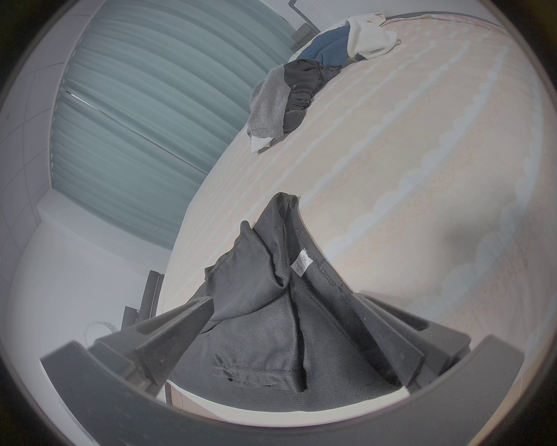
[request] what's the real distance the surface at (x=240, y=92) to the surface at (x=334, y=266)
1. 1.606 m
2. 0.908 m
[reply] 1
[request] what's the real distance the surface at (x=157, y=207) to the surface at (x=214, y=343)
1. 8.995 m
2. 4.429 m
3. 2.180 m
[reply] 3
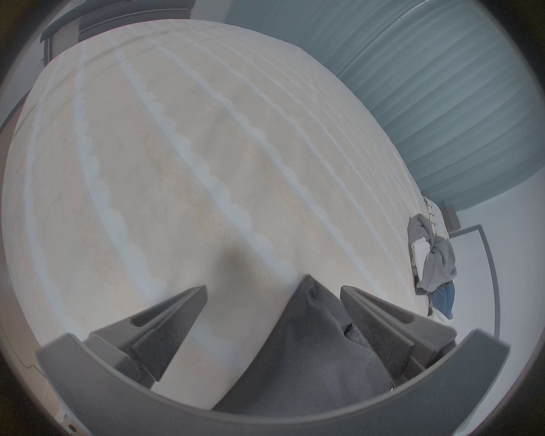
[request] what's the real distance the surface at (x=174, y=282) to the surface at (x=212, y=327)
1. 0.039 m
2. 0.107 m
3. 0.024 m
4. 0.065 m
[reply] 1
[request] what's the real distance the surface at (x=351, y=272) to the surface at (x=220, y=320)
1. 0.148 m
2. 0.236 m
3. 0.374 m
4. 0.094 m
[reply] 1
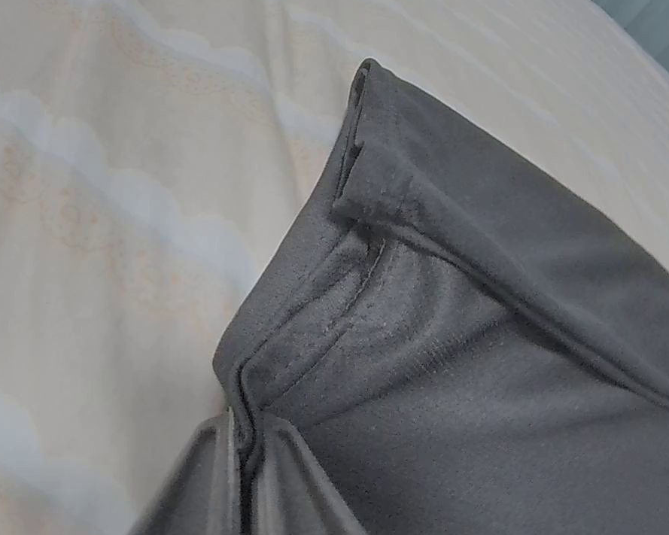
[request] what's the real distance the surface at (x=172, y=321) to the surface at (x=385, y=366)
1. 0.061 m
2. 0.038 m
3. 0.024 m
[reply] 1
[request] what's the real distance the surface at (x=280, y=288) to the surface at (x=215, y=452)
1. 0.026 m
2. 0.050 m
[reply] 2
